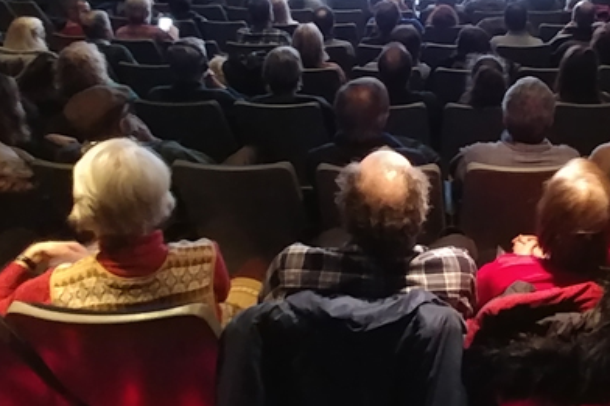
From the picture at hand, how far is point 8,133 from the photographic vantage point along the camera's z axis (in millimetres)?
3414

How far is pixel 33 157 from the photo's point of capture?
343 centimetres

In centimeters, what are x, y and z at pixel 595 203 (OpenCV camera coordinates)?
(71, 0, 179)

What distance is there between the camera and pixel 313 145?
13.2ft

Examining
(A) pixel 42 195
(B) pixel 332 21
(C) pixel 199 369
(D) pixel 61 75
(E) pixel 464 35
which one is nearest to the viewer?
(C) pixel 199 369

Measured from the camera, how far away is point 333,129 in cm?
417

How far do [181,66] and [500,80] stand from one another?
1.67m

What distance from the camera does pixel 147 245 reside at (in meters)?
2.17

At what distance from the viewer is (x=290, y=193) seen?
302cm

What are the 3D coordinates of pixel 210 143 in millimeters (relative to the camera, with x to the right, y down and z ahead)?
(-487, -320, 4185)

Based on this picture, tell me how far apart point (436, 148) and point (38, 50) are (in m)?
2.85

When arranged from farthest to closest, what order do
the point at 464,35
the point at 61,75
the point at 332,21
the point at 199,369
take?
the point at 332,21 > the point at 464,35 > the point at 61,75 > the point at 199,369

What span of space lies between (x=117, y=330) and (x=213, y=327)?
222 millimetres

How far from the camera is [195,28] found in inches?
300

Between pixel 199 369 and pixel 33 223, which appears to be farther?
pixel 33 223

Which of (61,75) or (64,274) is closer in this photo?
(64,274)

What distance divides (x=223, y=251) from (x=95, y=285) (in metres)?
1.19

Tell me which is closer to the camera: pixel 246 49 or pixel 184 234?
pixel 184 234

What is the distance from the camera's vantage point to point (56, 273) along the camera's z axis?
7.33ft

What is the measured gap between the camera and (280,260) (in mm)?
1962

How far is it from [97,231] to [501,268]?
3.55 feet

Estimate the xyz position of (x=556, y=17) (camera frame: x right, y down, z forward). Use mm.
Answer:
(2409, -1779, 7000)

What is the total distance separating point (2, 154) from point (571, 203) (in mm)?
2341
